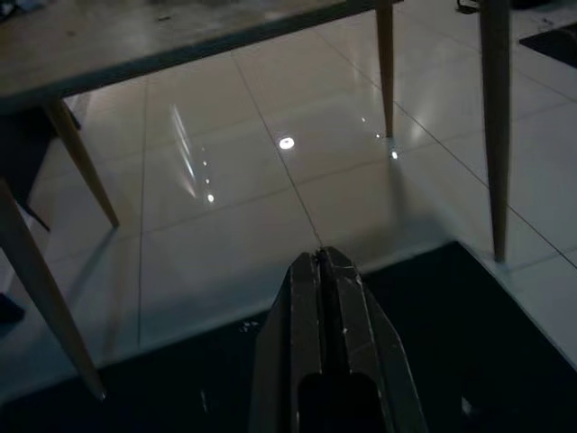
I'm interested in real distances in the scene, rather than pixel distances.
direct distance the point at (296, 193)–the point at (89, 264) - 687 mm
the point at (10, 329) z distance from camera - 1020 mm
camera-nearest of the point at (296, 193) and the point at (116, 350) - the point at (116, 350)
